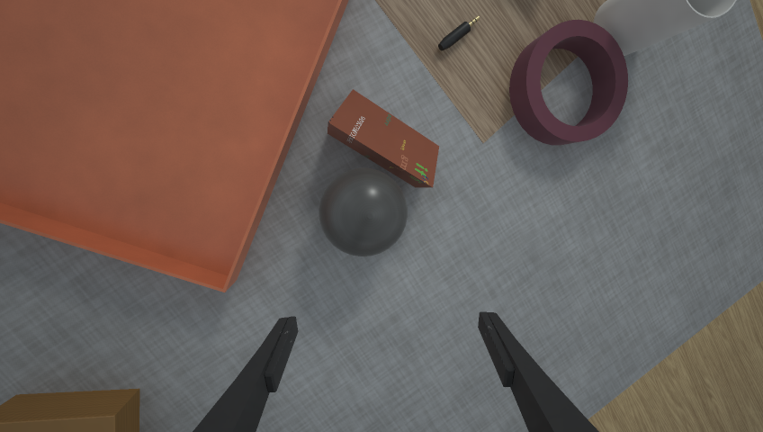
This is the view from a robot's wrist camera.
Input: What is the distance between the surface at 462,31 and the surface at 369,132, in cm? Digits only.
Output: 12.5
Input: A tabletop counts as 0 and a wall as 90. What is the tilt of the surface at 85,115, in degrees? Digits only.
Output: 0
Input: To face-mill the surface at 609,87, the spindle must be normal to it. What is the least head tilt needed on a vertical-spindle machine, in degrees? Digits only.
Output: 90
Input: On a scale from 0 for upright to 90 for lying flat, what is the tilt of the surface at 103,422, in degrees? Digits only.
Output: 90
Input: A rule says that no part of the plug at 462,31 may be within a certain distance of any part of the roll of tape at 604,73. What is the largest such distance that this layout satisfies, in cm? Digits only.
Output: 4.9
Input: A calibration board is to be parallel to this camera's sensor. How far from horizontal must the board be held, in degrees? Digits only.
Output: 12
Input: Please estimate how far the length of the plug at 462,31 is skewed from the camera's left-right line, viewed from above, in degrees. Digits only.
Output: 39
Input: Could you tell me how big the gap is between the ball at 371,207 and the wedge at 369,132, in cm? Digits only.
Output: 0.9
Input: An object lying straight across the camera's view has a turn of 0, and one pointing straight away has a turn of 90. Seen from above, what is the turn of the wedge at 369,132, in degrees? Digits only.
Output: 30
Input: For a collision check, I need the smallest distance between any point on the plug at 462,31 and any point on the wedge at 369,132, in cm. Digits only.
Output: 6.9
